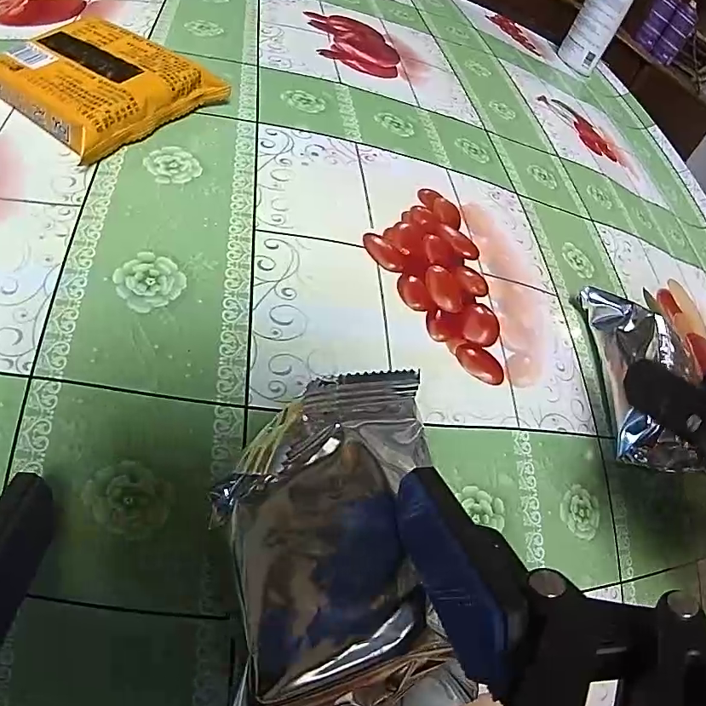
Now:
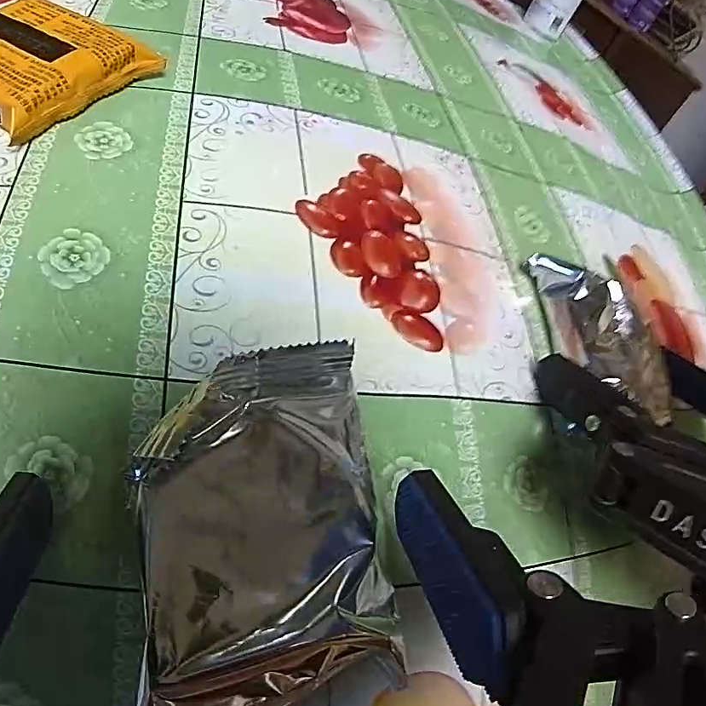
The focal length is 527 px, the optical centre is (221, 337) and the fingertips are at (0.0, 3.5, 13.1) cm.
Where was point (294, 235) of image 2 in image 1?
[362, 267]
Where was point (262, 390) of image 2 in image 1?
[340, 415]
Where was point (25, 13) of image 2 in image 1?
[88, 33]
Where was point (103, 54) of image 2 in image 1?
[170, 78]
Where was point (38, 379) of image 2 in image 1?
[116, 403]
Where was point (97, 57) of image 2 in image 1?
[165, 81]
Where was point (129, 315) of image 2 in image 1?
[208, 341]
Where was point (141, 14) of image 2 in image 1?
[199, 40]
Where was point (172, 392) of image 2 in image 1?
[253, 420]
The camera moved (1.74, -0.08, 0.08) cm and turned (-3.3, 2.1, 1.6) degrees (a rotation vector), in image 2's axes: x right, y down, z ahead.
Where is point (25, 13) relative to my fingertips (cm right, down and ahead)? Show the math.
Same point in image 1: (88, 33)
Lens distortion: too large to triangulate
Estimated depth ≈ 20.1 cm
Right of the camera ≈ -9.2 cm
Down from the camera ≈ -15.2 cm
Offset = (right, down, depth) − fingertips = (-9.2, -15.2, 20.1) − (0.0, 3.5, 13.1) = (-9.2, -18.7, 7.0) cm
Would closing now pinch that exact spot? no
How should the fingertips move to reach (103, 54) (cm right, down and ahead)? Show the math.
Same point in image 1: (170, 78)
Lens distortion: too large to triangulate
Estimated depth ≈ 18.9 cm
Right of the camera ≈ -4.8 cm
Down from the camera ≈ -11.6 cm
Offset = (right, down, depth) − fingertips = (-4.8, -11.6, 18.9) − (0.0, 3.5, 13.1) = (-4.8, -15.1, 5.8) cm
Would closing now pinch that exact spot? no
